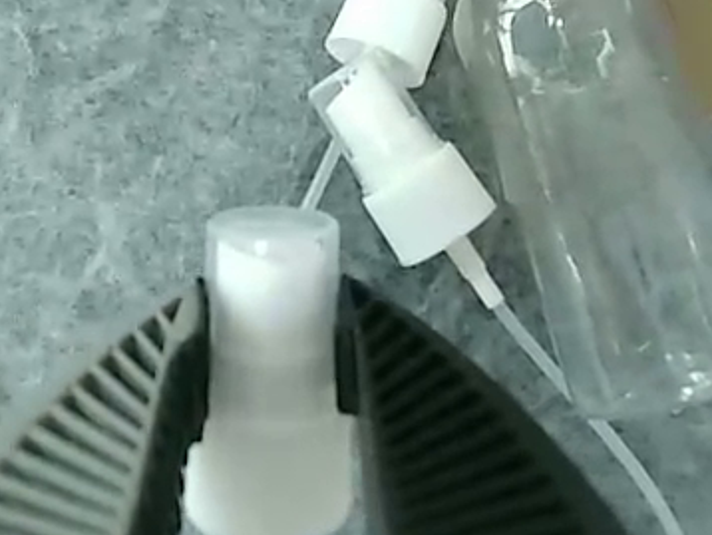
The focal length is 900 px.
Prompt: How far off is pixel (x=311, y=102) from whoever took this picture in millimeters? Roughly is fine.
Response: about 206 mm

Prompt: distance from camera to pixel (x=631, y=366) in millimeters? Roughly is fine.
Response: about 194 mm

Prompt: Looking at this photo, what's the depth of pixel (x=583, y=205) in millimeters? Roughly is fine.
Response: about 200 mm

Prompt: Depth reading at pixel (x=440, y=154) in millimeters? Roughly is fine.
Response: about 183 mm

Prompt: What's the camera depth reading for pixel (x=496, y=368) in millimeters? Roughly is fine.
Response: about 195 mm

